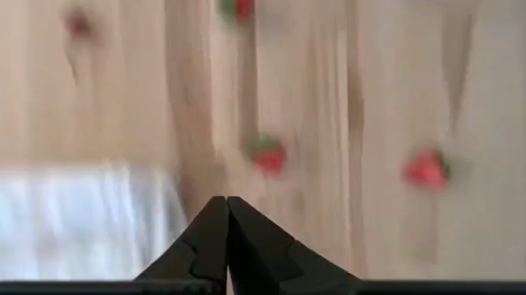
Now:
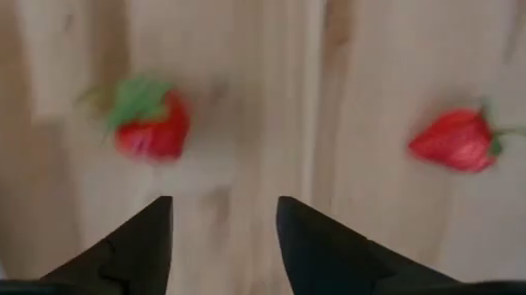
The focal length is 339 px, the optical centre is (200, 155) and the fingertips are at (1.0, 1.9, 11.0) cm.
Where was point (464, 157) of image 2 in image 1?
[431, 175]
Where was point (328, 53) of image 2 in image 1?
[352, 122]
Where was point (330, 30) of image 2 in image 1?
[352, 111]
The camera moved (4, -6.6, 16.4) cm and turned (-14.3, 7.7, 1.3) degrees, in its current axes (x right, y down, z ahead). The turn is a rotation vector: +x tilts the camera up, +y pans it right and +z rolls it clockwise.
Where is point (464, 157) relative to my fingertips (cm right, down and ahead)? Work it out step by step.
Match in image 1: (431, 175)
Lens distortion: small
Corrected for the turn = (431, 175) rotated by (14.3, -7.7, -1.3) degrees = (372, 87)
Disparity in x = 372 − 464 = -92 px
Pixels from centre = 372 − 200 = 172 px
Depth = (focal length × move right − pixels from centre × move ahead) ÷ disparity = (339 × 4 − 172 × 16.4) ÷ (-92) = (1356 − 2820.8) ÷ (-92) = -1464.8 ÷ (-92) = 15.9 cm
Right of the camera ≈ 12.6 cm
Down from the camera ≈ 0.1 cm
From the fingertips = (right, down, depth) − fingertips = (12.6, 0.1, 15.9) − (1.0, 1.9, 11.0) = (11.6, -1.8, 4.9) cm
Would the fingertips close on that exact spot? no
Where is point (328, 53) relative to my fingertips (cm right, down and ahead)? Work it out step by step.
Match in image 1: (352, 122)
Lens distortion: small
Corrected for the turn = (352, 122) rotated by (14.3, -7.7, -1.3) degrees = (305, 33)
Disparity in x = 305 − 328 = -23 px
Pixels from centre = 305 − 200 = 105 px
Depth = (focal length × move right − pixels from centre × move ahead) ÷ disparity = (339 × 4 − 105 × 16.4) ÷ (-23) = (1356 − 1722) ÷ (-23) = -366 ÷ (-23) = 15.9 cm
Right of the camera = (x − centre x) × depth ÷ focal length = (328 − 200) × 15.9 ÷ 339 = 6.0 cm
Down from the camera = (y − centre y) × depth ÷ focal length = (53 − 155) × 15.9 ÷ 339 = -4.8 cm
From the fingertips = (right, down, depth) − fingertips = (6.0, -4.8, 15.9) − (1.0, 1.9, 11.0) = (5.0, -6.7, 4.9) cm
Would the fingertips close on that exact spot? no
